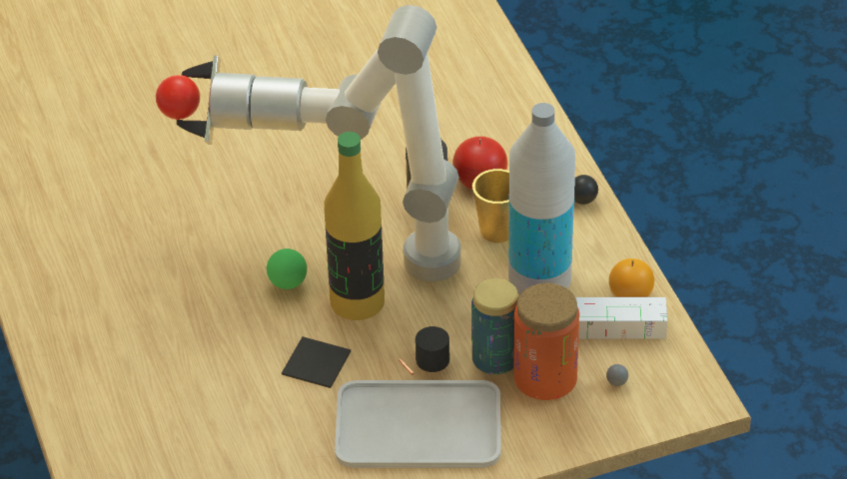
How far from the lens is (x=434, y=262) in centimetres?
348.5

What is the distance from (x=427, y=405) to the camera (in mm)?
3338

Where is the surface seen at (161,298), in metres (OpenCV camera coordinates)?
(-0.364, 0.083, 3.493)

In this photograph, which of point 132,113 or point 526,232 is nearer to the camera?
point 526,232

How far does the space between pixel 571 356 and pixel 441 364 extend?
188 millimetres

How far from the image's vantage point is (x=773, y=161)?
494.1 centimetres

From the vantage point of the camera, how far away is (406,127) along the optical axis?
3.339 m

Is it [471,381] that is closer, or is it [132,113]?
[471,381]

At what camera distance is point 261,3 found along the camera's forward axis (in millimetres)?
3956

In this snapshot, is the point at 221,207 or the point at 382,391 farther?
the point at 221,207

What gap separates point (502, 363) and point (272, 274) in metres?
0.354

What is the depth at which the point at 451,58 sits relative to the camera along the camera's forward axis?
3.852 meters

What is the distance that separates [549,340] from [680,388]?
0.216 meters

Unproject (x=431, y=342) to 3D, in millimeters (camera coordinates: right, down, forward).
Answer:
(11, 138, 3366)

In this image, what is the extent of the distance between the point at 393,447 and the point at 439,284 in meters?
0.307

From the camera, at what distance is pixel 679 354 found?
133.84 inches

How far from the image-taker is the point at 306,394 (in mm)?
3360
